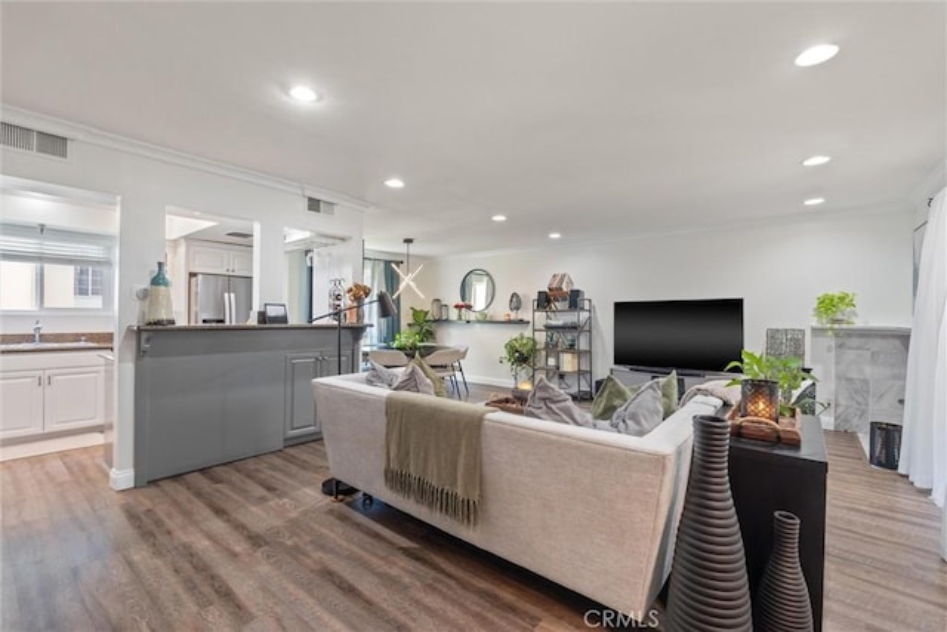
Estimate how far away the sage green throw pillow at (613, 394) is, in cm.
248.0
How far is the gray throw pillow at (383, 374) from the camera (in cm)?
282.6
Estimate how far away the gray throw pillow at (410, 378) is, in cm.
259.0
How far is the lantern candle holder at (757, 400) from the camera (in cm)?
185.3
